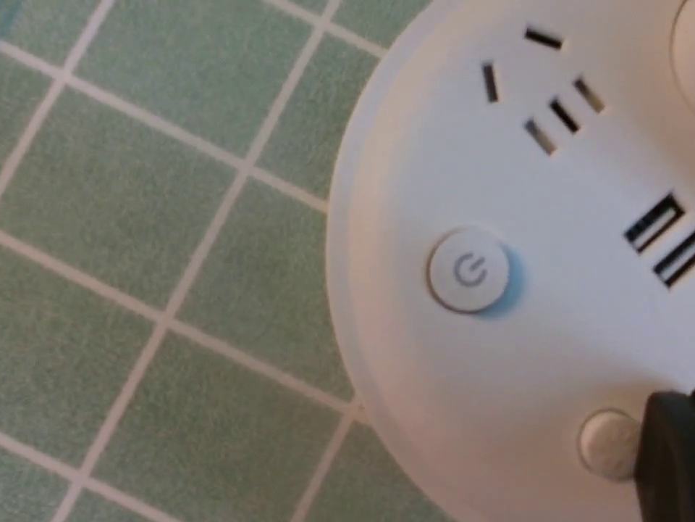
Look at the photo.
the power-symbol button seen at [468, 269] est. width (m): 0.015
